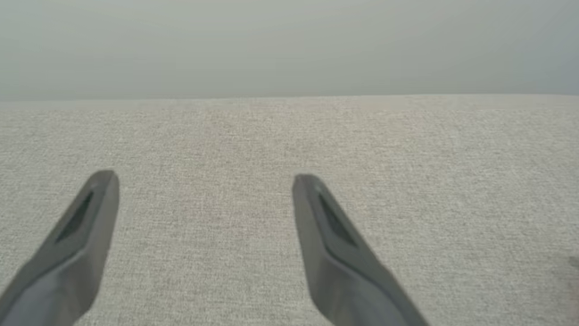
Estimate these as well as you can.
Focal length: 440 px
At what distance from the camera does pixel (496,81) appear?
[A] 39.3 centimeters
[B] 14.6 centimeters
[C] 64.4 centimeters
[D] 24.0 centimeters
[C]

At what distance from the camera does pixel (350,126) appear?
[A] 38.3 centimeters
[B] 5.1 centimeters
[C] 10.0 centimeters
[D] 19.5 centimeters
[A]

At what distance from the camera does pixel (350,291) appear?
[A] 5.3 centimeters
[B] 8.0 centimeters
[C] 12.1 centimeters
[B]

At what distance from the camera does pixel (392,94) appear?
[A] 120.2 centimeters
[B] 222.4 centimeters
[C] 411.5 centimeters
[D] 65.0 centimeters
[D]

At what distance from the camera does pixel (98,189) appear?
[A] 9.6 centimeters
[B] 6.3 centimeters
[A]

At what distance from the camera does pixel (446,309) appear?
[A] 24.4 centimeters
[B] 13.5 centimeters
[A]

